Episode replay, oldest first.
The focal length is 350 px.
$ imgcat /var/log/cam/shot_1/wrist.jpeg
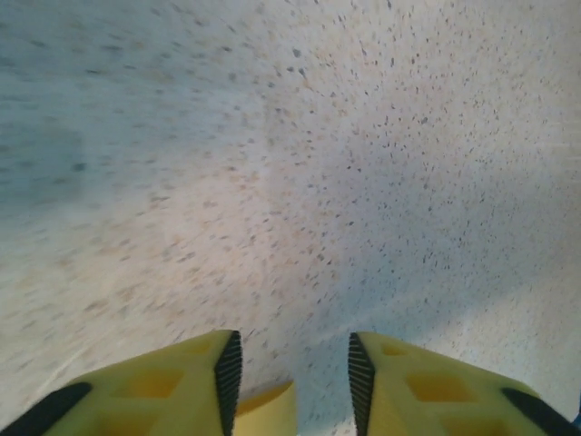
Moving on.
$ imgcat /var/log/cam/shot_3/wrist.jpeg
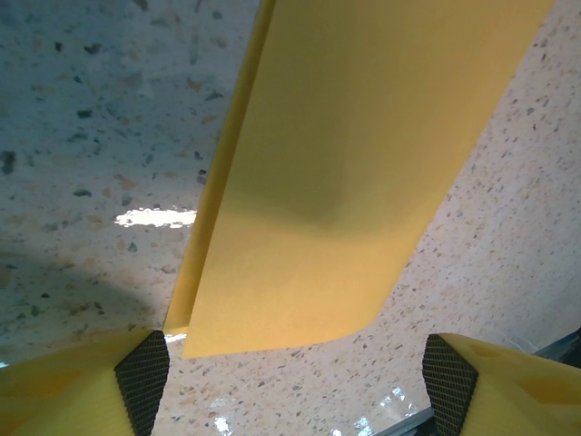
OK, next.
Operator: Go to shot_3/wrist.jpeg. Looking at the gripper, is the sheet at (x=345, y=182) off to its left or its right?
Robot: The sheet at (x=345, y=182) lies to the gripper's right.
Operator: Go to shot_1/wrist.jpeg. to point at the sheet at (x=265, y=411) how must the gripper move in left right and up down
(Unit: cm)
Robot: Lining up the fingers on the sheet at (x=265, y=411) means moving them 1.5 centimeters left and 9.4 centimeters down.
